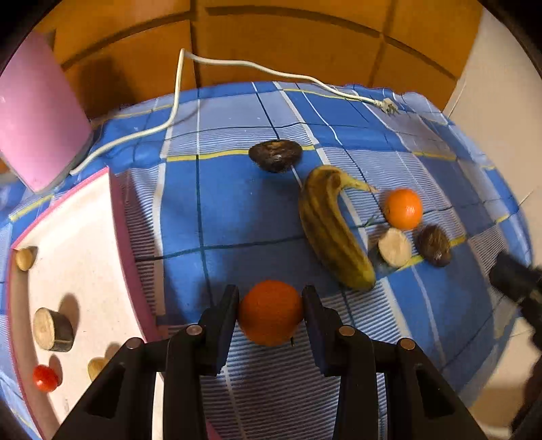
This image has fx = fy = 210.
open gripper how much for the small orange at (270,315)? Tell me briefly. It measures about 3.2 centimeters.
